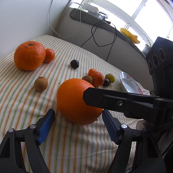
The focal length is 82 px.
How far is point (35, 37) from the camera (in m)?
0.262
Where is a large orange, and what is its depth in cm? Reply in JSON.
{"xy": [74, 100], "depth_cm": 9.5}
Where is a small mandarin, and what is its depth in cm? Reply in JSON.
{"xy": [49, 55], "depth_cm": 18.1}
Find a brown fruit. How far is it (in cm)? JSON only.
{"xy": [41, 83], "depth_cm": 12.5}
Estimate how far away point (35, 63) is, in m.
0.139
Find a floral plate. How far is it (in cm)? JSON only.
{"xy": [126, 82], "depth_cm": 31.1}
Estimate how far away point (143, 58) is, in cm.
48.0
